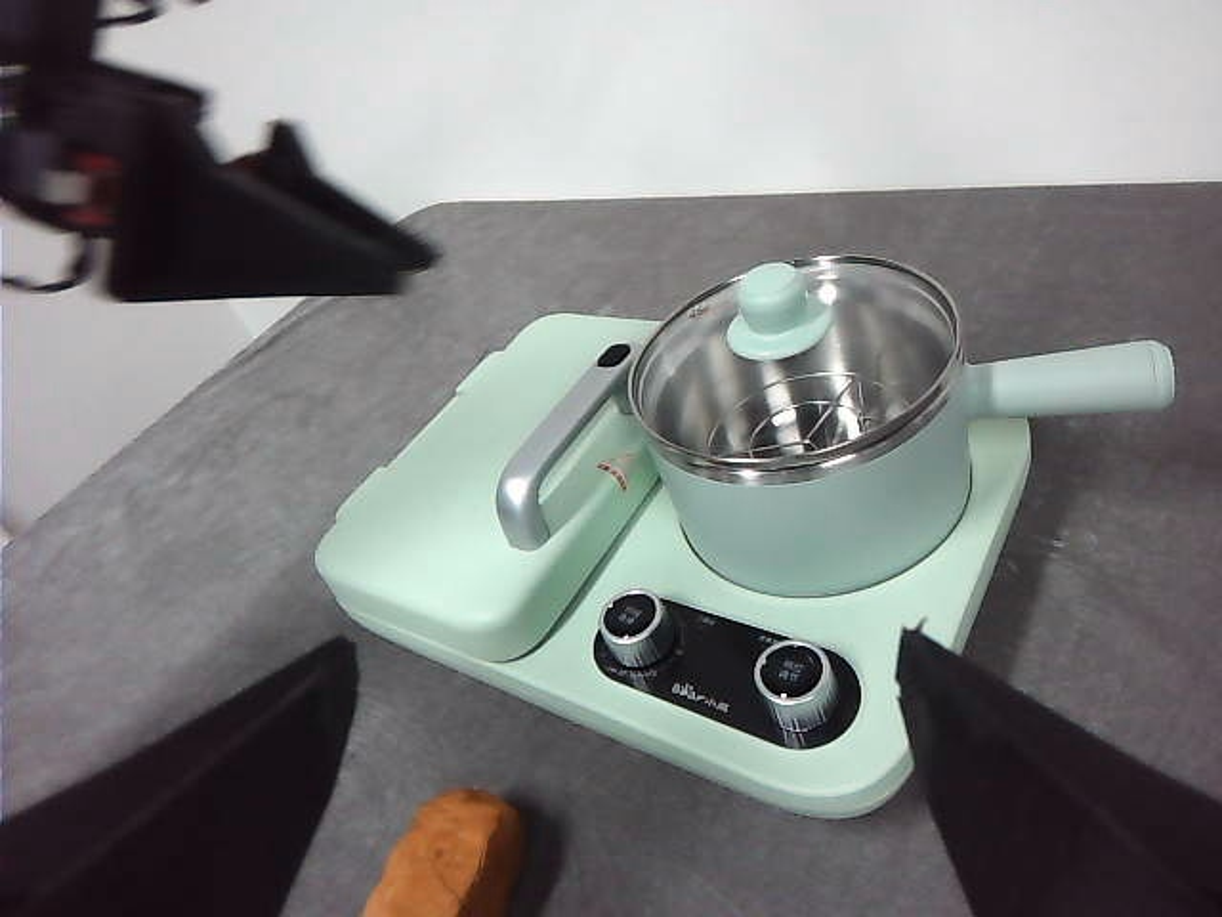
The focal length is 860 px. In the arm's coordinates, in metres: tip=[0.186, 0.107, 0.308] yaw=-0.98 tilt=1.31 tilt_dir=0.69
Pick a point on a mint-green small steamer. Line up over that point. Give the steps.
Mint-green small steamer: at (821, 516)
Spot straight below the gripper: below the image
Error right in the image ~ 0.030 m
Error up in the image ~ 0.204 m
Image right, in the arm's axes = (cos(yaw), sin(yaw)) = (cos(-0.98), sin(-0.98)) = (0.557, -0.830)
Image up, in the arm's axes = (-sin(yaw), cos(yaw)) = (0.830, 0.557)
Move = error right * image right + error up * image up = 0.030 * (0.557, -0.830) + 0.204 * (0.830, 0.557) = (0.186, 0.089) m
Target = tip + move = (0.186, 0.107) + (0.186, 0.089) = (0.372, 0.196) m
Length of the move = sqrt(0.186**2 + 0.089**2) = 0.206 m
Lined up before the move (within 0.02 m)? 0.206 >= 0.02, so no
